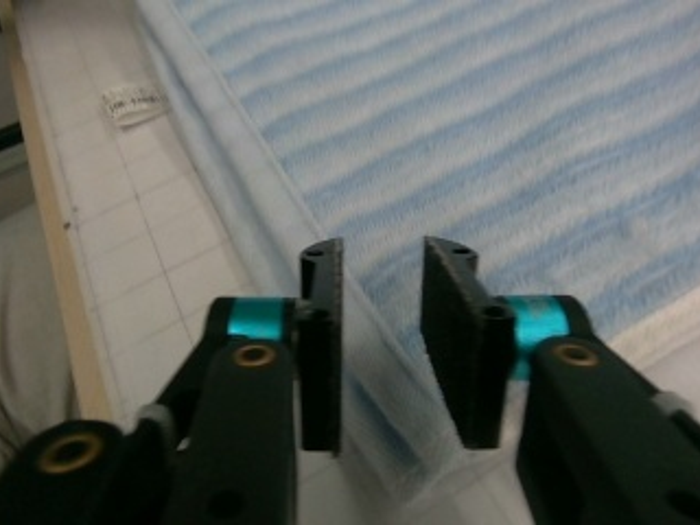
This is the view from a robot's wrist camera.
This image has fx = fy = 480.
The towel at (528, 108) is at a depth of 17 cm.
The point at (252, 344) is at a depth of 7 cm.
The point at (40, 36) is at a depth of 25 cm.
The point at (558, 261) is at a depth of 14 cm.
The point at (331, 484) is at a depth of 11 cm.
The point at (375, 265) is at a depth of 13 cm.
